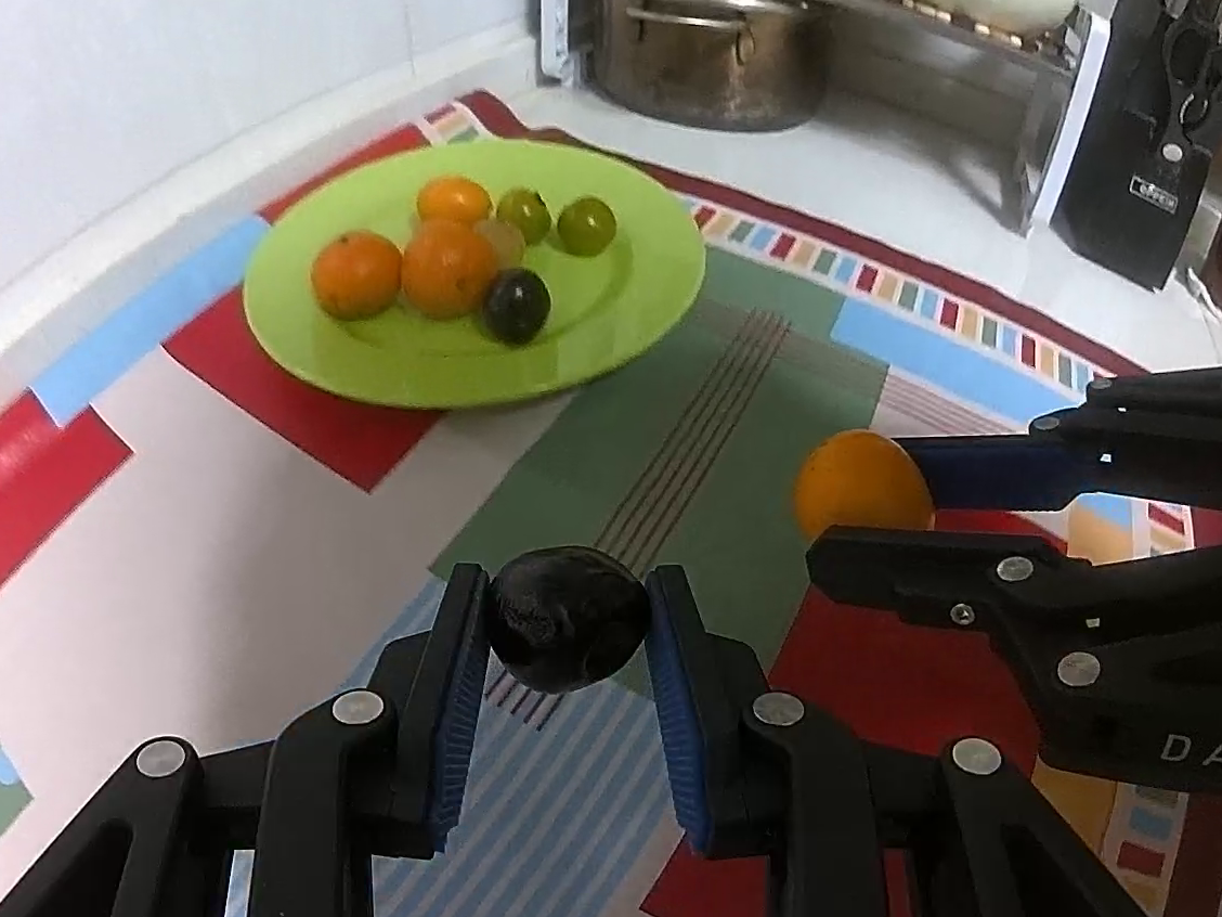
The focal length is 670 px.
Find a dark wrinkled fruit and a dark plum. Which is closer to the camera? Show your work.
Dark wrinkled fruit: at (567, 620), depth ≈ 10.6 cm
Dark plum: at (516, 306), depth ≈ 26.3 cm
Comparison: 10.6 < 26.3
Closer to the camera: dark wrinkled fruit
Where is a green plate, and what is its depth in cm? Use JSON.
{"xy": [640, 320], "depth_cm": 27.1}
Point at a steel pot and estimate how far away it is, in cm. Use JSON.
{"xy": [705, 49], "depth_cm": 40.0}
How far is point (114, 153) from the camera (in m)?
0.25
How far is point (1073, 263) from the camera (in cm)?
35.6
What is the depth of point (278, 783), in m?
0.06
